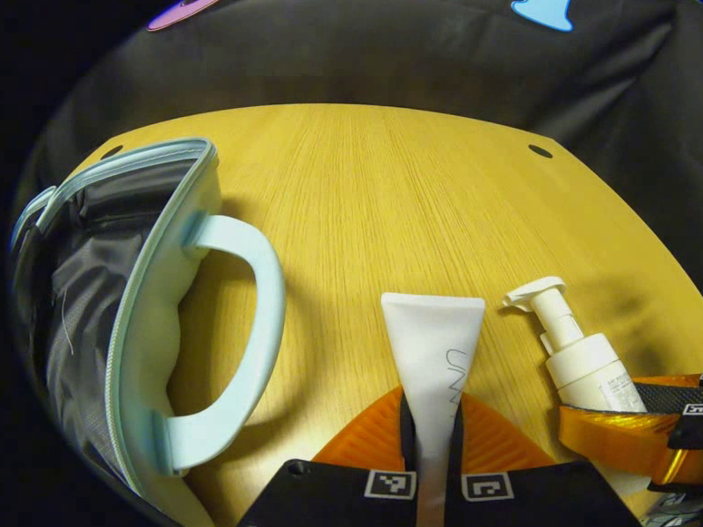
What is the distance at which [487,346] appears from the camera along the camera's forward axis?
167 mm

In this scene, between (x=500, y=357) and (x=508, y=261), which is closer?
(x=500, y=357)

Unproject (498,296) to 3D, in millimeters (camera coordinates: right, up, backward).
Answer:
(109, -28, -195)

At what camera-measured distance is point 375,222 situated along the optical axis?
0.249m

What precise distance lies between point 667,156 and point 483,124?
50.2 cm

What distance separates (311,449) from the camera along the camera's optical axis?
4.86 inches

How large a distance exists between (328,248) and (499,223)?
0.554 ft

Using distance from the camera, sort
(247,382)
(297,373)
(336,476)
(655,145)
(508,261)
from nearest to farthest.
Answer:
(336,476) → (247,382) → (297,373) → (508,261) → (655,145)

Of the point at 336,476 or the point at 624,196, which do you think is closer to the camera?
the point at 336,476

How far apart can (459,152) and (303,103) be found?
1.112ft

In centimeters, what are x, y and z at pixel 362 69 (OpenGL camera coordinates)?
(-1.6, 41.9, -44.3)

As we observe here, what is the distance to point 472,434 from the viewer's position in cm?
8.7

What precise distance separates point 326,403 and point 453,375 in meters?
0.073

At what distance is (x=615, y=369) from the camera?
104mm

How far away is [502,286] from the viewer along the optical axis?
0.202m

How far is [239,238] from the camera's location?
152 mm

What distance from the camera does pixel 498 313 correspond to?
0.604 ft

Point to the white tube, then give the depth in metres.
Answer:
[434,358], 0.125 metres
